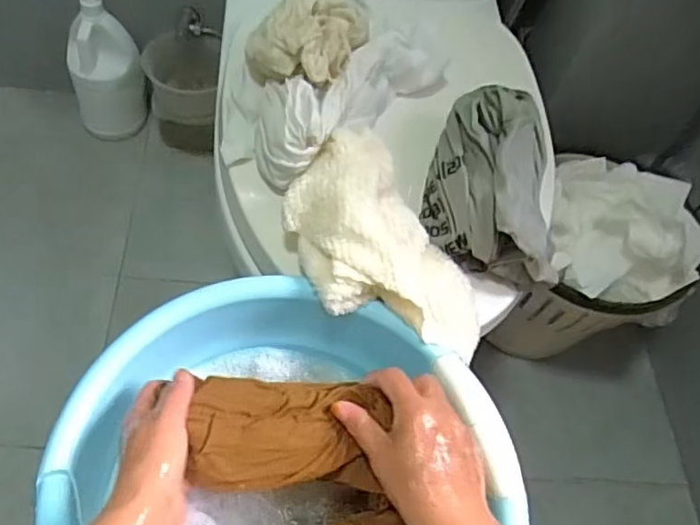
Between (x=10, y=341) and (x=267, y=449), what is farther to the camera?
(x=10, y=341)

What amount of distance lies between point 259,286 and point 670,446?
79.7cm

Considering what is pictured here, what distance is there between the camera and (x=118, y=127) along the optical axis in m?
1.10

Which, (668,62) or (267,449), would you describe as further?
(668,62)

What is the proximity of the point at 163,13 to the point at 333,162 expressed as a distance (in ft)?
2.21

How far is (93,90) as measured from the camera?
3.398 ft

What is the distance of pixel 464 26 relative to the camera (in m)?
0.90

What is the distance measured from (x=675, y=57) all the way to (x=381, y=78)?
494mm

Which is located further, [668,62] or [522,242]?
[668,62]

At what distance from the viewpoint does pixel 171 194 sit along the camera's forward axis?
1.08m

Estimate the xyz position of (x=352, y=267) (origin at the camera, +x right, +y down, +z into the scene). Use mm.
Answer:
(1, 4, 486)

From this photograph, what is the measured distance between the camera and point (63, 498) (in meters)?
0.39

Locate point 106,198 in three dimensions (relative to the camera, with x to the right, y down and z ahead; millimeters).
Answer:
(-446, -118, 1034)

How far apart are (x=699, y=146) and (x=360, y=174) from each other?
67.8 cm

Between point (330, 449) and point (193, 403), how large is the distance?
111mm

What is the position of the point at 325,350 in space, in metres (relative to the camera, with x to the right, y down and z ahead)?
(-0.025, 0.082, 0.553)

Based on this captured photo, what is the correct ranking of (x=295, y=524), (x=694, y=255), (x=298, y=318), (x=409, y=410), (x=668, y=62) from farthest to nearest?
1. (x=668, y=62)
2. (x=694, y=255)
3. (x=298, y=318)
4. (x=295, y=524)
5. (x=409, y=410)

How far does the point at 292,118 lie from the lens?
21.06 inches

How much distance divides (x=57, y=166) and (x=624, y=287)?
36.95 inches

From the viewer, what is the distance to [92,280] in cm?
95.3

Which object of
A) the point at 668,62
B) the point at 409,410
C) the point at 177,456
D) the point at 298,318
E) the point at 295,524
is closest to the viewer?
the point at 177,456

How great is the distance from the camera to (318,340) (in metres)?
0.55

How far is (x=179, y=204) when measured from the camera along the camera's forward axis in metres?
1.07
